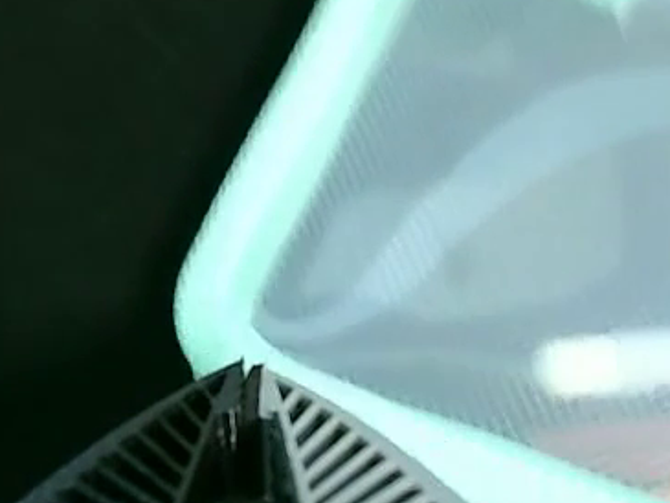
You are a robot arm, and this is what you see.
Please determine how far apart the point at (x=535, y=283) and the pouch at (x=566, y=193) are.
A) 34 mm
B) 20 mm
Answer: B
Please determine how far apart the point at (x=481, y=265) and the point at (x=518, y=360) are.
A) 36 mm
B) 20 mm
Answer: B
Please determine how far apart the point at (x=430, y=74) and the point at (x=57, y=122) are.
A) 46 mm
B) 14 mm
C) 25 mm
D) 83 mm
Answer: D
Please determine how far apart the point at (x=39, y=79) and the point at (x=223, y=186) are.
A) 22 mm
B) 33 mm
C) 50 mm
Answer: C
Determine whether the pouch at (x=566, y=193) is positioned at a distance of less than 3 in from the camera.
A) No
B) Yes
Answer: A
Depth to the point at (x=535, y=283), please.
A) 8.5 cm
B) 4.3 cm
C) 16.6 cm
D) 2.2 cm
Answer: C
